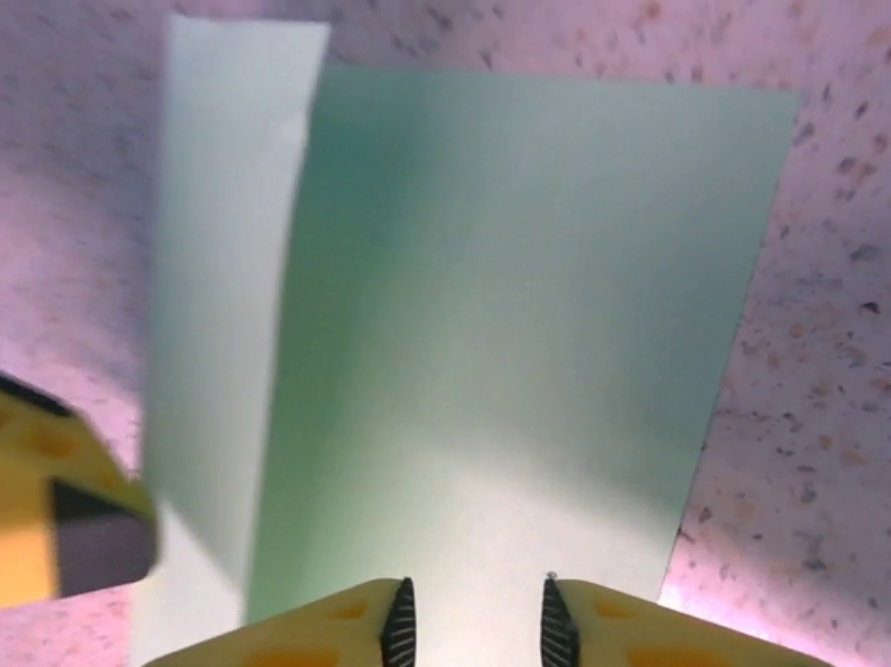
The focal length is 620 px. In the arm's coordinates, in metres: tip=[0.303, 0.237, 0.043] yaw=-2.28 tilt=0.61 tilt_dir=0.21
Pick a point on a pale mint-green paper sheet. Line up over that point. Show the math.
Pale mint-green paper sheet: pixel (520, 254)
Where the gripper would land: (560, 538)
Offset right in the image ≈ -0.008 m
Offset up in the image ≈ 0.057 m
Image right, in the arm's axes = (cos(yaw), sin(yaw)) = (cos(-2.28), sin(-2.28)) = (-0.651, -0.759)
Image up, in the arm's axes = (-sin(yaw), cos(yaw)) = (0.759, -0.651)
Move = offset right × image right + offset up × image up = -0.008 × (-0.651, -0.759) + 0.057 × (0.759, -0.651) = (0.048, -0.031) m
Target = tip + move = (0.303, 0.237) + (0.048, -0.031) = (0.351, 0.206) m
Length of the move = √(0.048² + (-0.031)²) = 0.057 m
Lined up before moving (within 0.02 m)? 0.057 ≥ 0.02, so no
